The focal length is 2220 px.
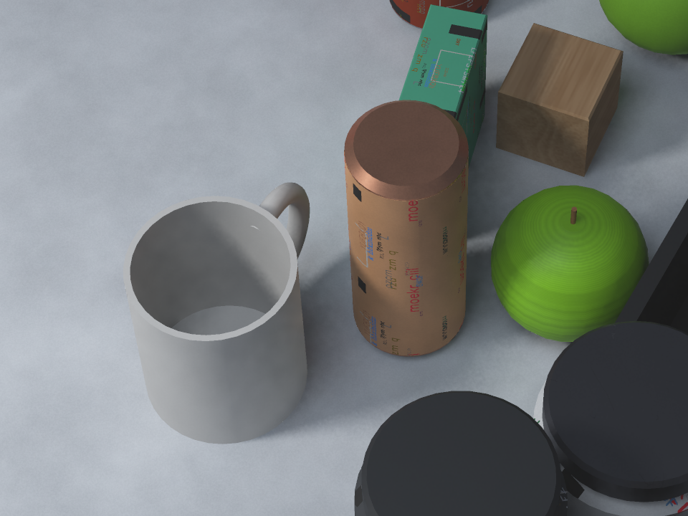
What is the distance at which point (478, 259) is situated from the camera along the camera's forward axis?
1070mm

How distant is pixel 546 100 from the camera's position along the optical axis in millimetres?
1063

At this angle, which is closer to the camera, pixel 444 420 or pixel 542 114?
pixel 444 420

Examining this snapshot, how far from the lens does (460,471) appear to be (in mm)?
832

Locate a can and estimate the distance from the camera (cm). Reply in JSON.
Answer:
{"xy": [407, 226], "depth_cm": 94.7}

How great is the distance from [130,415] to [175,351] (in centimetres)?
8.3

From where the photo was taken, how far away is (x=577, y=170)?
1.091 metres

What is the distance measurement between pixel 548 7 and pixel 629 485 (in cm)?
36.5

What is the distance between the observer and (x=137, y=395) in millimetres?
1033

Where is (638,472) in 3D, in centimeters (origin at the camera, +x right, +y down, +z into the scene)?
(11.5, 8.4, 86.6)

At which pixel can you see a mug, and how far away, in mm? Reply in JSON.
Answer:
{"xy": [216, 292], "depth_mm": 1045}

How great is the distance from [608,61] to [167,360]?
0.887 ft

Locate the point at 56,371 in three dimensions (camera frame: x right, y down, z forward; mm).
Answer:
(-135, 53, 1042)

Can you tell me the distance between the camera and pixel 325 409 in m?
1.026

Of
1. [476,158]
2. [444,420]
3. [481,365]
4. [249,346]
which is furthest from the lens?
[476,158]

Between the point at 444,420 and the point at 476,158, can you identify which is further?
the point at 476,158

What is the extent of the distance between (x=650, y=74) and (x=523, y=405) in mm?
207

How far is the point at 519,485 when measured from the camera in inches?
32.58

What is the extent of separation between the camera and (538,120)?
1.073 meters
